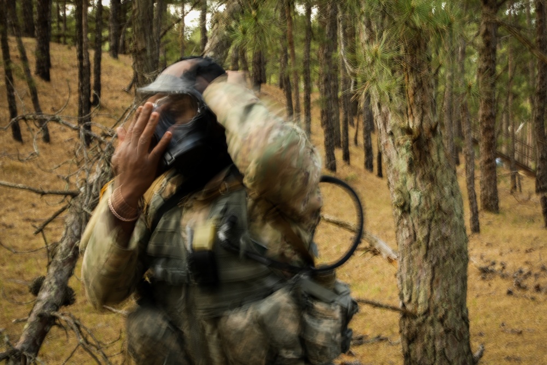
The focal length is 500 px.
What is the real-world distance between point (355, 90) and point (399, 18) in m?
0.54

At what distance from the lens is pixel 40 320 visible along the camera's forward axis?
3797 millimetres

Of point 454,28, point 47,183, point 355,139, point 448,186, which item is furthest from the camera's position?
point 355,139

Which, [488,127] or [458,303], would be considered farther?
[488,127]

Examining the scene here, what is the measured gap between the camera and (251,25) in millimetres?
3912

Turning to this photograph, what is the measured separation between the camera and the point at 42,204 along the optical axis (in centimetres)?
1058

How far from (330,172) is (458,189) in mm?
13013

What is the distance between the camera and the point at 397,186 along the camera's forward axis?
399 cm

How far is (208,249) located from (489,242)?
36.9 ft

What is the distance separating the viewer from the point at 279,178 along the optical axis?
141cm

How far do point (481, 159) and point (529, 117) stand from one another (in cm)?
776

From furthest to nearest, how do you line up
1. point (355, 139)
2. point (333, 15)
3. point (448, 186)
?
1. point (355, 139)
2. point (333, 15)
3. point (448, 186)

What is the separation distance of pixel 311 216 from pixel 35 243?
29.2ft

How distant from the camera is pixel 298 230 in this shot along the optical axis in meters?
1.61

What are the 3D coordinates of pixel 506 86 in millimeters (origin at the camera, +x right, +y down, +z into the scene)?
(7757, -3190, 16766)

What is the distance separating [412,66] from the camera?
12.1ft

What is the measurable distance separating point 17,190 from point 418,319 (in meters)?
9.72

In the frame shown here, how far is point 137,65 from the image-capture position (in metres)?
6.14

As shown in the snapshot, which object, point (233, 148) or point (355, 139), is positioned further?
point (355, 139)

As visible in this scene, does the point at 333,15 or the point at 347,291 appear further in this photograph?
the point at 333,15

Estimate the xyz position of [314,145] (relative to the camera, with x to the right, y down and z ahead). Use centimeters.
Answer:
(14, -13, 175)

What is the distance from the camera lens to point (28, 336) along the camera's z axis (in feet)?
12.1

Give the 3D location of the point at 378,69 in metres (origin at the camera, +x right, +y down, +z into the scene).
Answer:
(0.67, -0.72, 3.23)
